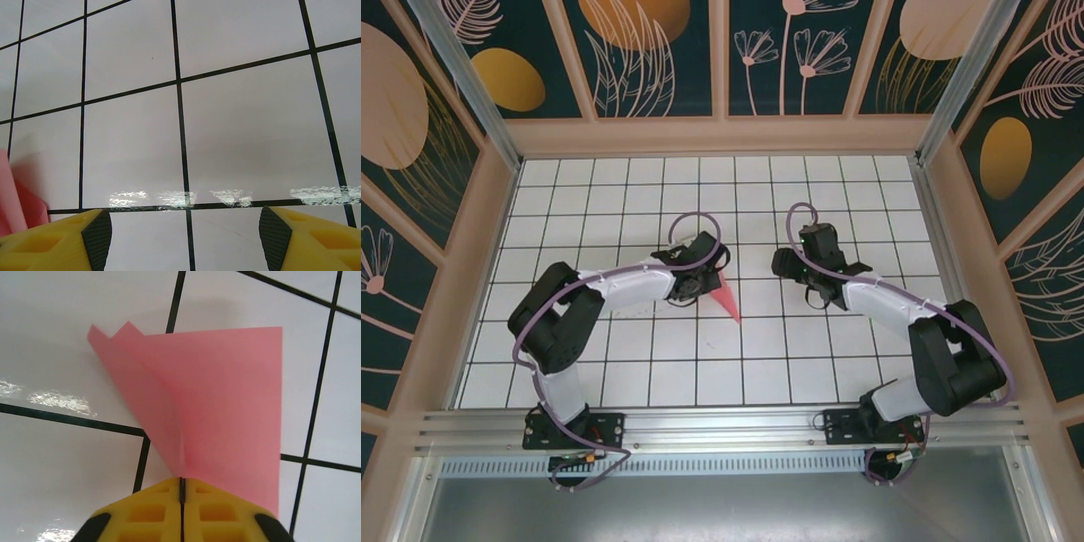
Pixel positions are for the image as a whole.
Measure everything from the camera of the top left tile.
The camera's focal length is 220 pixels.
Measured from the fingertips, the paper plane at (16,197) is 20 cm away.
